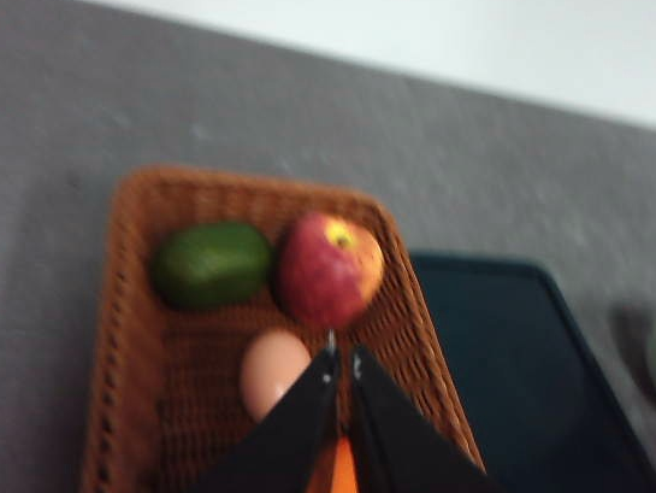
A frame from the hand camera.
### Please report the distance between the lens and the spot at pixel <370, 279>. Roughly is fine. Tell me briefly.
That's 14 inches.

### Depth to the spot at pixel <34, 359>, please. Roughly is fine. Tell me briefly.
It's 13 inches away.

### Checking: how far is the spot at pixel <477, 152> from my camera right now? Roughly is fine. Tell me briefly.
It's roughly 26 inches from the lens.

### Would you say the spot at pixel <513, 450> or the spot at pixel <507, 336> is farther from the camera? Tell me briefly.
The spot at pixel <507, 336>, it's more distant.

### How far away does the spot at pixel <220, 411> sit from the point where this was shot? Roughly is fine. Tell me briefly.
The depth is 13 inches.

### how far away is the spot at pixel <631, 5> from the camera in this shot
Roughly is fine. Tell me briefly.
Depth: 28 inches.

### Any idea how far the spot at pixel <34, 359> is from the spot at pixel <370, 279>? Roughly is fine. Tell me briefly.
Around 8 inches.

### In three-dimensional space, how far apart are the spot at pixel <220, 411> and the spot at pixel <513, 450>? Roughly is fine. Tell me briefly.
~8 inches

